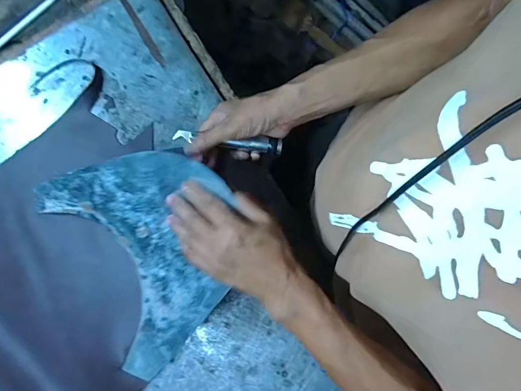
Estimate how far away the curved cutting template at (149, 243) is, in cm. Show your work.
Opposite edges: (48, 181), (151, 380)
Physical size ≈ 27.5 cm
Size in the image = sqrt((151 - 48)^2 + (380 - 181)^2) = 224 px
Focal length ≈ 370 px
Depth = focal length * physical size / size in the image = 370 * 27.5 / 224 = 45.4 cm
